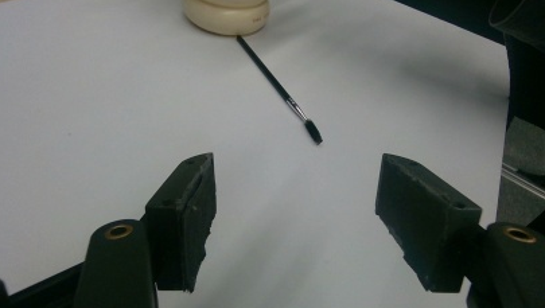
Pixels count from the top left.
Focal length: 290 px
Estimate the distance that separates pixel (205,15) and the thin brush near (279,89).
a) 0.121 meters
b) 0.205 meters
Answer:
a) 0.121 meters
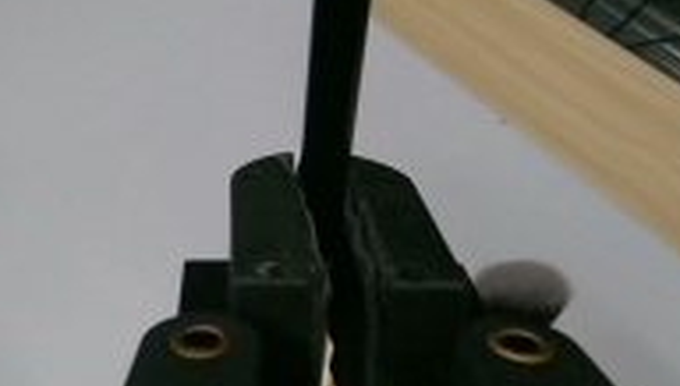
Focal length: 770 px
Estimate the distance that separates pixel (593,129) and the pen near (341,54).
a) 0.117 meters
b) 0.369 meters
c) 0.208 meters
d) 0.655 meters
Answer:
b) 0.369 meters
